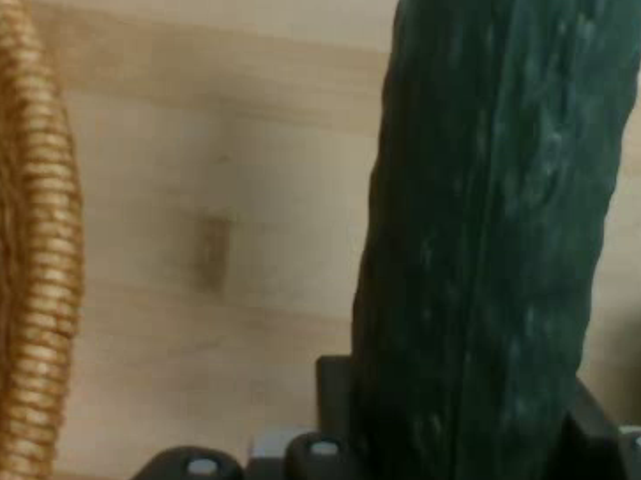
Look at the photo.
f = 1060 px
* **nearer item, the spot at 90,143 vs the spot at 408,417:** spot at 408,417
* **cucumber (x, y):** 511,152
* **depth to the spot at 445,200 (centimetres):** 13.6
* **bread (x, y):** bread not visible
